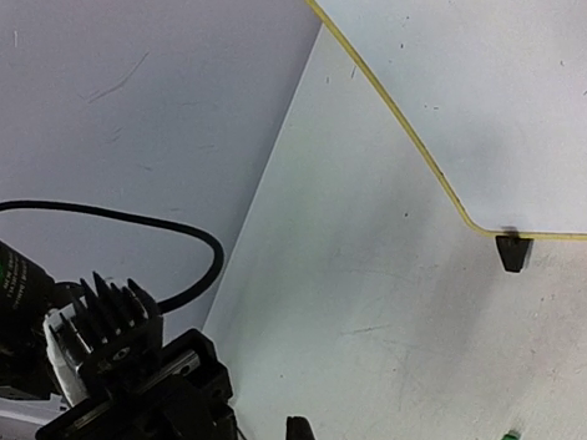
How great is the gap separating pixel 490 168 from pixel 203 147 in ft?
1.688

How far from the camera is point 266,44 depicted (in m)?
0.708

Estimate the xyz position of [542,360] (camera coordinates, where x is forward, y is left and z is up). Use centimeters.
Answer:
(25.9, -17.7, -9.9)

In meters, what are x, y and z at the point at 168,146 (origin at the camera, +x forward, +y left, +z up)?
(0.655, 0.197, 0.117)

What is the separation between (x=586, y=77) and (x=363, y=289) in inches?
12.31

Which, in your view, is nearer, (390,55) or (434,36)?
(434,36)

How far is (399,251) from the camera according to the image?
0.412m

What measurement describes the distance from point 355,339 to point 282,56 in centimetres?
51.8

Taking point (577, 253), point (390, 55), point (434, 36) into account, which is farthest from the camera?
point (577, 253)

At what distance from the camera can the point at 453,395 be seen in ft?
1.012

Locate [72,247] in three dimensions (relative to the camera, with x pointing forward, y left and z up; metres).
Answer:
(0.601, 0.339, -0.043)

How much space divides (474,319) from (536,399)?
86 millimetres

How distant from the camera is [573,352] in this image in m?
0.242

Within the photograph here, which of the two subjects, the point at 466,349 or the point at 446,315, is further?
the point at 446,315

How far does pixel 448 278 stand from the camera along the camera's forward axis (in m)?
0.354

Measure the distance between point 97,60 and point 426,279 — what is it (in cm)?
55.0

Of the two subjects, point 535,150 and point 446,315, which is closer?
point 535,150

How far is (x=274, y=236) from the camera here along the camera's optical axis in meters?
0.620

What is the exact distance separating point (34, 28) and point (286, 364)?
59.8cm

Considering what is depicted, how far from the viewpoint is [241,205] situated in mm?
730

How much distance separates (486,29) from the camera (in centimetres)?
17.9

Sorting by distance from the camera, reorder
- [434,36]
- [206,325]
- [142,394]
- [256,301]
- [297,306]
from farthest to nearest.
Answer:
[206,325] > [256,301] > [297,306] > [434,36] > [142,394]

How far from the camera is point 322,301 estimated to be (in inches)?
19.11
